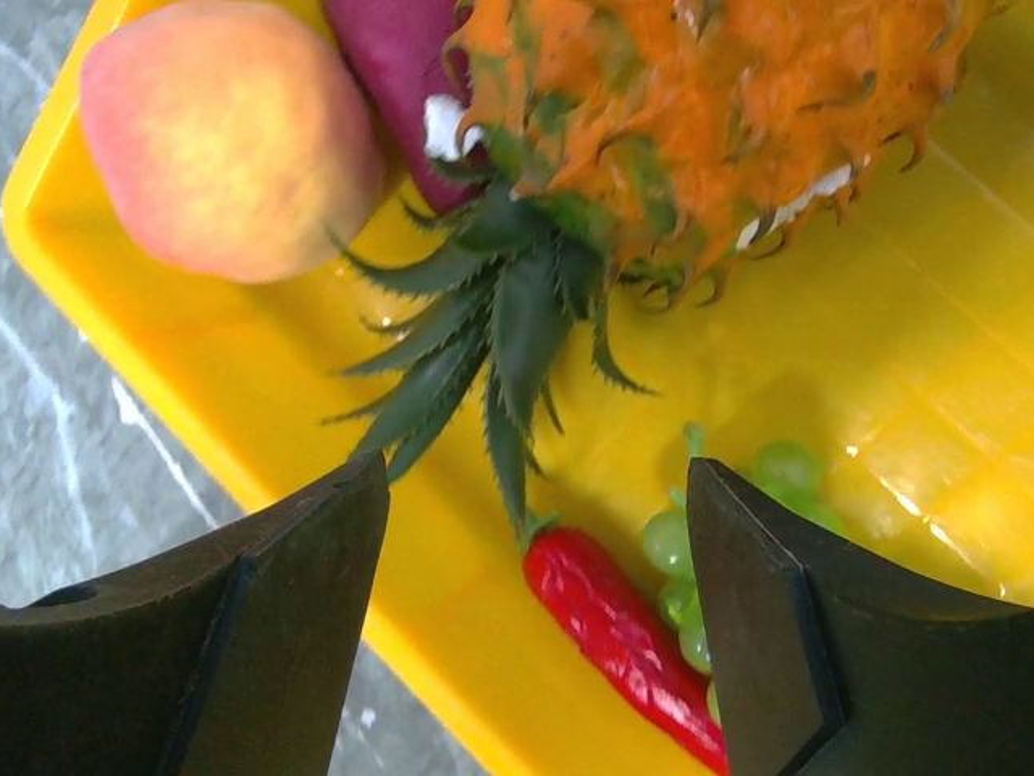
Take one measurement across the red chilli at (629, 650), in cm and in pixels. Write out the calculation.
Physical span ≈ 2.4 cm
Opposite edges: (602, 673), (663, 624)
Apparent span = √((663 - 602)² + (673 - 624)²) = 78 px
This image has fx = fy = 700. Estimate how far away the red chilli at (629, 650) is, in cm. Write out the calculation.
Distance = focal length × physical span / apparent span = 700 × 2.4 / 78 = 21.5 cm
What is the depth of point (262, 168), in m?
0.178
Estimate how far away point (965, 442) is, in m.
0.197
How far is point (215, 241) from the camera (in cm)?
18.3
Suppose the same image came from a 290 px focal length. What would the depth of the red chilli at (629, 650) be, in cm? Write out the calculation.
Distance = focal length × physical span / apparent span = 290 × 2.4 / 78 = 8.9 cm
